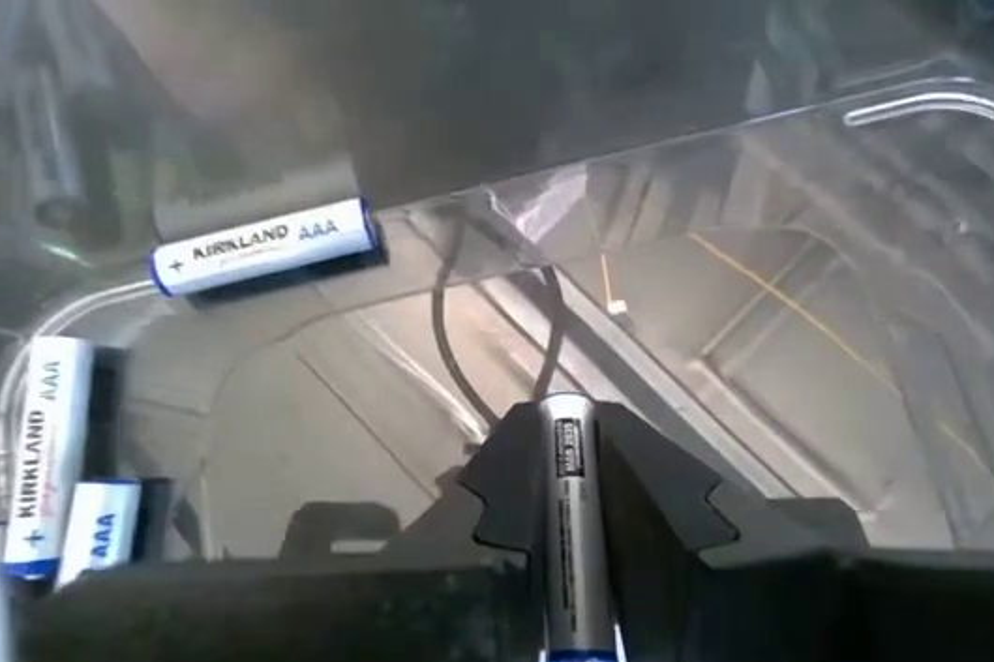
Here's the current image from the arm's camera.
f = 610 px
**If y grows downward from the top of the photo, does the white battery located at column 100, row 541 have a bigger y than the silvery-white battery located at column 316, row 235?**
yes

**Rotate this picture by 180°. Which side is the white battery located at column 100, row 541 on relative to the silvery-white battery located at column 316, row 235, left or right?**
right

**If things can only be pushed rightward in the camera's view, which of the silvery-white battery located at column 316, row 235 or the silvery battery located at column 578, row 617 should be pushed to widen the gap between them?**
the silvery battery

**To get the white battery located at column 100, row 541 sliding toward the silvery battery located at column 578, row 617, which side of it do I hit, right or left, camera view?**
left

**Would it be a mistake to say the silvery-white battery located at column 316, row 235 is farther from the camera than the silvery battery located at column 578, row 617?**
no

